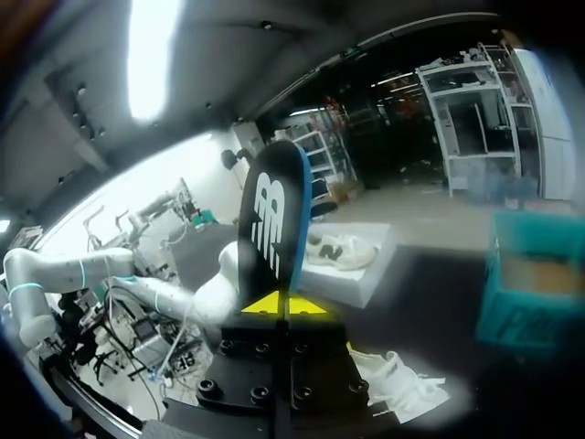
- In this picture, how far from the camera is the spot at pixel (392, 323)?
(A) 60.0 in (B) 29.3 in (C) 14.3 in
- (C) 14.3 in
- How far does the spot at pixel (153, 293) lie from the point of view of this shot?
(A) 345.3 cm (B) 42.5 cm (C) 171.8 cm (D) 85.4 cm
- (B) 42.5 cm
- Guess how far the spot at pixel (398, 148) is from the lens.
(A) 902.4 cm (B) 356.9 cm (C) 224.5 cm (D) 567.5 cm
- (B) 356.9 cm
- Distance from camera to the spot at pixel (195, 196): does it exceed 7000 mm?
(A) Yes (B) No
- (B) No
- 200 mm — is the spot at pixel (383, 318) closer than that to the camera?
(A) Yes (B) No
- (B) No
